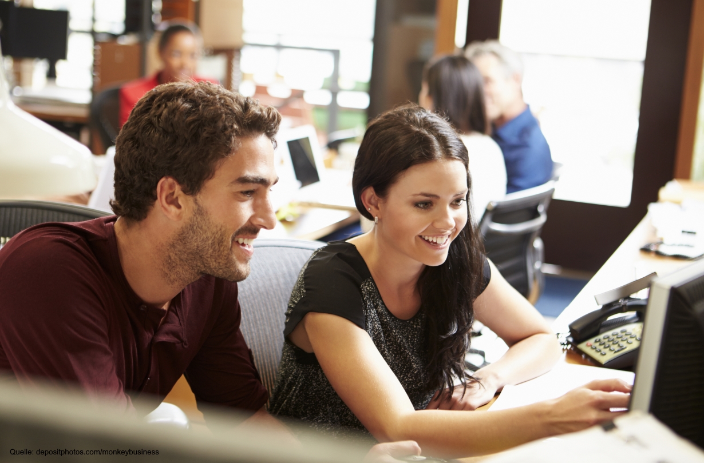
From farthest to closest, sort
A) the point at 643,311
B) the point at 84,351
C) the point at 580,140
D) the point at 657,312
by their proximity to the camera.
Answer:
the point at 580,140 → the point at 643,311 → the point at 84,351 → the point at 657,312

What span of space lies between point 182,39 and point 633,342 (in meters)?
3.25

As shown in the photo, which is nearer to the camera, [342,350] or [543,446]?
[543,446]

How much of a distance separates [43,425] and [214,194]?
908 mm

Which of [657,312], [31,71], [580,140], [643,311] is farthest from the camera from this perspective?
[31,71]

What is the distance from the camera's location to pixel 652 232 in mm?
2771

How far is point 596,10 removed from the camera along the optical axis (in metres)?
4.49

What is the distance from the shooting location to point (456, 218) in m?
1.38

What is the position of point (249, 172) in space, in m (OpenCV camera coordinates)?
(-0.17, -0.10, 1.12)

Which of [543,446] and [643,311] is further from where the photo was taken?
[643,311]

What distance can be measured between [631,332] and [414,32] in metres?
3.83

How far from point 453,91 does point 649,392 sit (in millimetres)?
2244

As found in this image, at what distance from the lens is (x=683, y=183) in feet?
12.8

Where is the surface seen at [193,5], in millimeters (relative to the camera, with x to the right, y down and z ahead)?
(-1299, -1858, 5586)

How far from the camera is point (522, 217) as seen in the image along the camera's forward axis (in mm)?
2648

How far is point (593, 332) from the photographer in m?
1.58

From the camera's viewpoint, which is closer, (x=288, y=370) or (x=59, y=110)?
(x=288, y=370)

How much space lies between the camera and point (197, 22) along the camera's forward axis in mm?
5609

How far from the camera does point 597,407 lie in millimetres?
979

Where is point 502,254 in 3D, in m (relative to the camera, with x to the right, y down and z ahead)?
(0.59, 0.09, 2.66)

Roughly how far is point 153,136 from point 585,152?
13.5 ft

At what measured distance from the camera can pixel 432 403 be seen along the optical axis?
1407 millimetres

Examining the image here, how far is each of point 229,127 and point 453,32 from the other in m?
3.92
